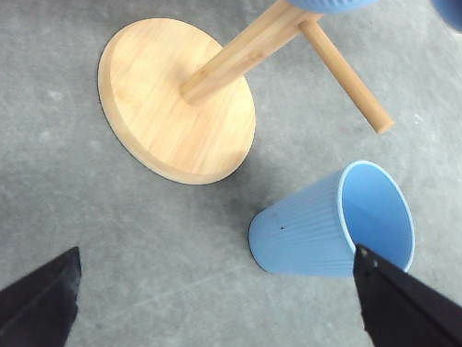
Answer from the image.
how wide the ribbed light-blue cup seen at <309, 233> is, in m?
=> 0.067 m
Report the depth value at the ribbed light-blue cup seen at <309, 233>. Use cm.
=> 28.9 cm
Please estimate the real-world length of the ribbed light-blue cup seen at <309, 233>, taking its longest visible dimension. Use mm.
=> 126 mm
